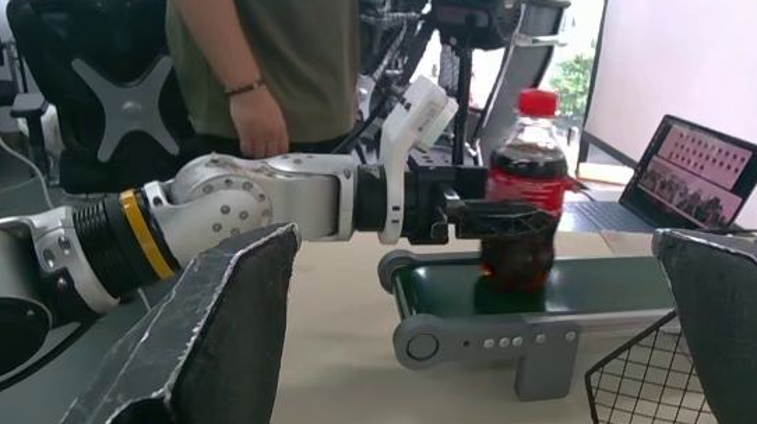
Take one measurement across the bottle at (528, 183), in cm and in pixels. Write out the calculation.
Actual span ≈ 15.4 cm
Edges: (518, 291), (538, 89)
Apparent span = √((538 − 518)² + (291 − 89)²) = 203 px
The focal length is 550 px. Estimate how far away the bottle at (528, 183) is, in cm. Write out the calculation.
Depth = focal length × actual span / apparent span = 550 × 15.4 / 203 = 41.7 cm
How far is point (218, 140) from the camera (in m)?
0.96
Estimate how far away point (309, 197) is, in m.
0.35
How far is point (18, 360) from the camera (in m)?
0.28
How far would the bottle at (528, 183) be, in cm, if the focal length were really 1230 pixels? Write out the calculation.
Depth = focal length × actual span / apparent span = 1230 × 15.4 / 203 = 93.3 cm
